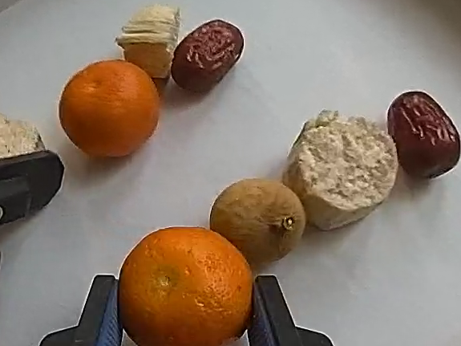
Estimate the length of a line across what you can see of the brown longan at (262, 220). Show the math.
Physical size ≈ 2.3 cm
Opposite edges: (228, 186), (291, 250)
Apparent size = √((291 − 228)² + (250 − 186)²) = 90 px
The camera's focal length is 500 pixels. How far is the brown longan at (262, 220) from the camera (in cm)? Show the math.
Distance from the camera = focal length × physical size ÷ apparent size = 500 × 2.3 ÷ 90 = 12.8 cm
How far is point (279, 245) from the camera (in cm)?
12.4
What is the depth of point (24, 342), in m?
0.139
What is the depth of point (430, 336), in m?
0.118
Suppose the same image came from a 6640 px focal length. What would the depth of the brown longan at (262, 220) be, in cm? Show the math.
Distance from the camera = focal length × physical size ÷ apparent size = 6640 × 2.3 ÷ 90 = 169.7 cm
